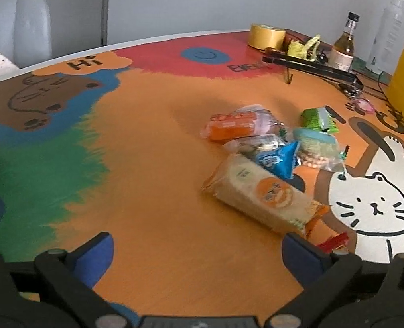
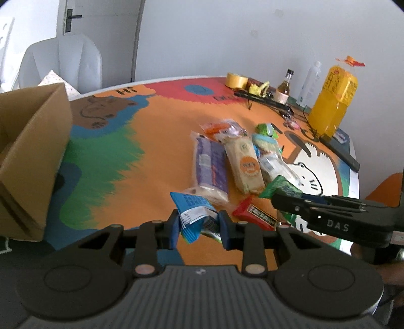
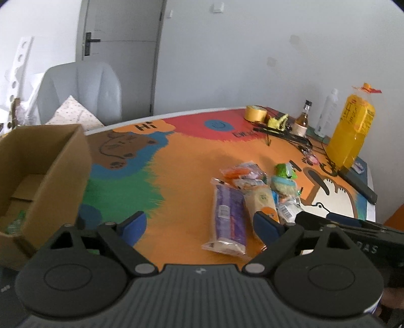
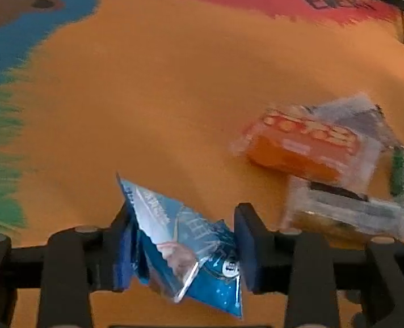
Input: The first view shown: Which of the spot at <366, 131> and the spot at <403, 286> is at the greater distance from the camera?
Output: spot at <366, 131>
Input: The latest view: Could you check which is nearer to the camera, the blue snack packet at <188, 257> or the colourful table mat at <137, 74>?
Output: blue snack packet
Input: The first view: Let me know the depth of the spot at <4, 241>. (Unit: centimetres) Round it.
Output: 18
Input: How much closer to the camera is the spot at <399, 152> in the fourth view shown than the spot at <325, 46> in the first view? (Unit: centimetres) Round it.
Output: 60
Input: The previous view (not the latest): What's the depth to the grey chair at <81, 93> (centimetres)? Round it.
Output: 80
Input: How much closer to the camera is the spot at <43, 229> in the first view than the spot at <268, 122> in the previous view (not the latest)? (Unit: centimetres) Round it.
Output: 40
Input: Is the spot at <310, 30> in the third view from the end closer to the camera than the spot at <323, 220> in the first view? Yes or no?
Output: No.
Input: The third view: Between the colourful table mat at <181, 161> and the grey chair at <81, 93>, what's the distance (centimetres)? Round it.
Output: 83
